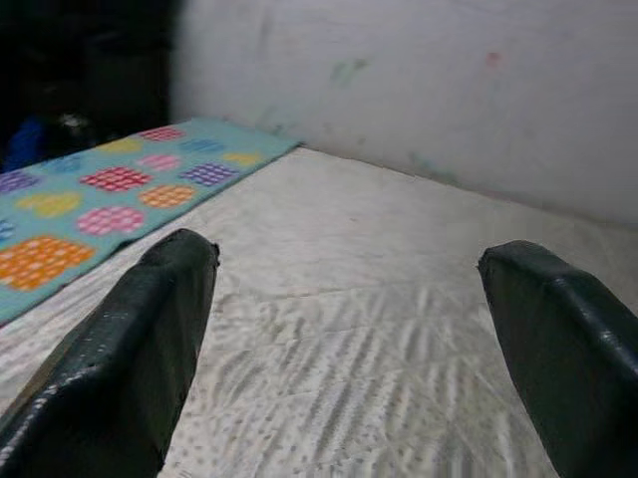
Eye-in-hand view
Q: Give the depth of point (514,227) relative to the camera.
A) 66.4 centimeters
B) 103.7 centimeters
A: B) 103.7 centimeters
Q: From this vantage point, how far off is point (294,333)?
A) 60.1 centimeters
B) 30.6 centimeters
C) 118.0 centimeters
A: A) 60.1 centimeters
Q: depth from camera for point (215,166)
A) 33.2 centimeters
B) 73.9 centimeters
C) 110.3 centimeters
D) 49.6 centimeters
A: C) 110.3 centimeters
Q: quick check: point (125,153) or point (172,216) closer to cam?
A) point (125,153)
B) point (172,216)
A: B) point (172,216)
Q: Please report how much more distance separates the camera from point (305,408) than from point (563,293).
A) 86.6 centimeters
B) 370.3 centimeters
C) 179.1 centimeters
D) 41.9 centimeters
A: D) 41.9 centimeters
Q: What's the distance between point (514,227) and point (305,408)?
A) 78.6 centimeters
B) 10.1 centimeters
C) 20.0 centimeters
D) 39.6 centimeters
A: A) 78.6 centimeters
